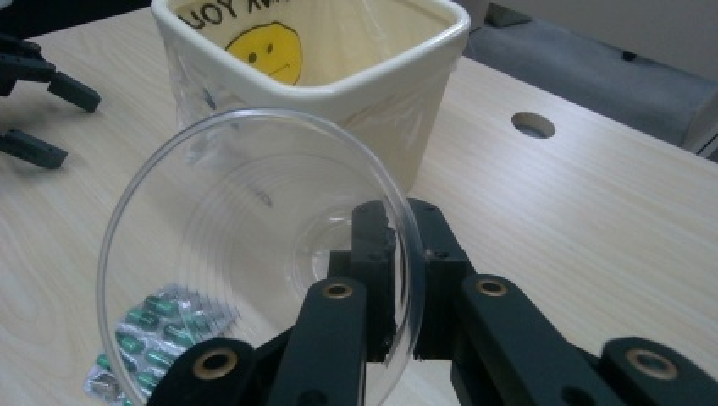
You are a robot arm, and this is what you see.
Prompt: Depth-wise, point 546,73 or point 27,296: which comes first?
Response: Point 27,296

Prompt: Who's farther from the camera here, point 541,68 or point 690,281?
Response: Point 541,68

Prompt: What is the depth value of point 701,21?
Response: Approximately 113.1 cm

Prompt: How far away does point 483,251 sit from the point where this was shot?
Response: Approximately 29.6 cm

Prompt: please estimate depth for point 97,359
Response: Approximately 22.3 cm

